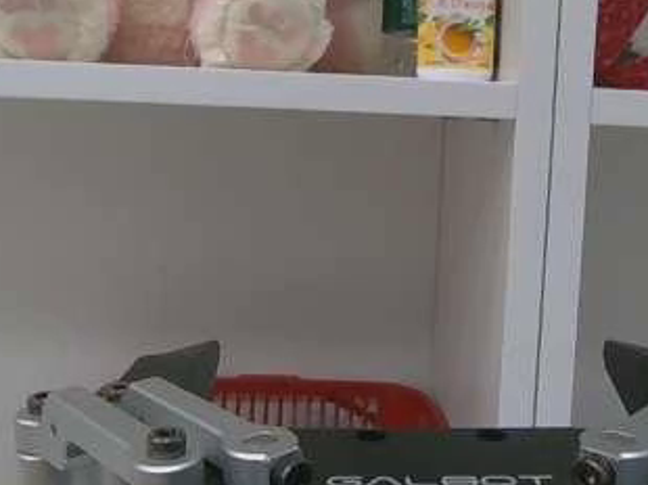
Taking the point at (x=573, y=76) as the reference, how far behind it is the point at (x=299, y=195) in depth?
25.2cm.
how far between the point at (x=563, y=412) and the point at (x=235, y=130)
33.6cm.
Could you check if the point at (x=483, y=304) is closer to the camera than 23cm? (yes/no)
No.
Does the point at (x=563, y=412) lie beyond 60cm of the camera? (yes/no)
No.
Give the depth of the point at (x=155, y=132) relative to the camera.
63.8cm.
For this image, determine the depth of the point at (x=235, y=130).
63.8cm.
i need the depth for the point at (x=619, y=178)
64.4cm.
